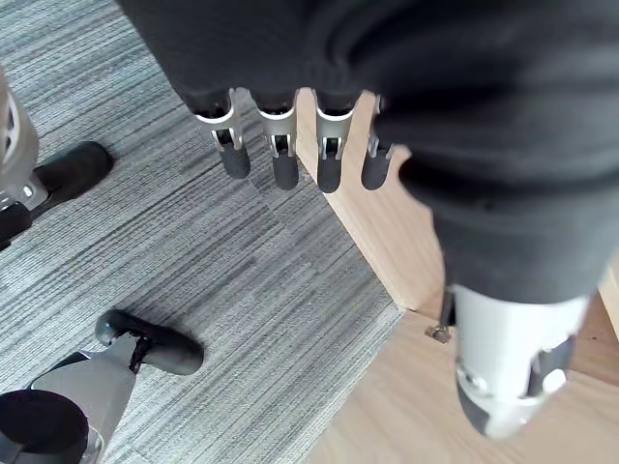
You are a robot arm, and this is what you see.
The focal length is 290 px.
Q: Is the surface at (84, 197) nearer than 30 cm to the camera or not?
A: No.
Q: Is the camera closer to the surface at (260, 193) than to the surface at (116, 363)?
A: No.
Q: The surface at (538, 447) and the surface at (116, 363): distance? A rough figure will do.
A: That's roughly 55 cm.
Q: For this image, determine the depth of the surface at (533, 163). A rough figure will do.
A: Looks like 4 cm.
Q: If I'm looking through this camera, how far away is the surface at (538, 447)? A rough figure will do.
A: It's about 36 cm away.
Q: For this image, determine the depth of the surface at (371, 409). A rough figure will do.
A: Close to 57 cm.
